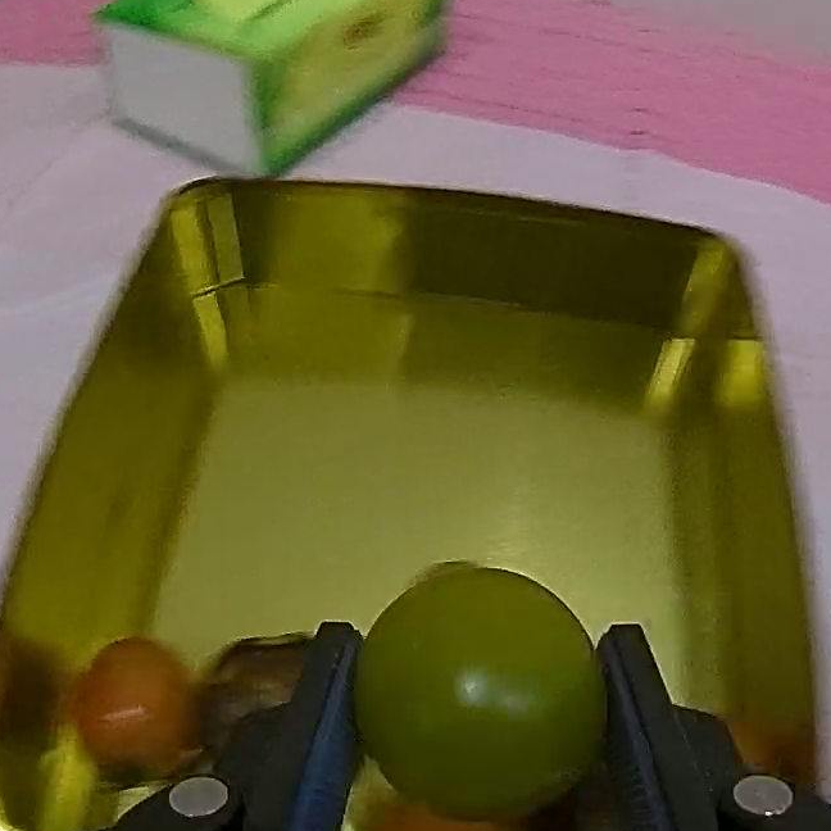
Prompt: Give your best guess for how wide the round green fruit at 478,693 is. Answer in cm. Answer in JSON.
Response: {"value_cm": 3}

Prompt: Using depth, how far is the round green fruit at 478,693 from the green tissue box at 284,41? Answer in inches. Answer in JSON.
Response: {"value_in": 10}

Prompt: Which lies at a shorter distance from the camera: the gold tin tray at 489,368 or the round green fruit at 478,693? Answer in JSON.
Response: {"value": "round green fruit"}

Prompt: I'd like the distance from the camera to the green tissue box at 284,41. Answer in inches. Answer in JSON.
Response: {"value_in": 10}

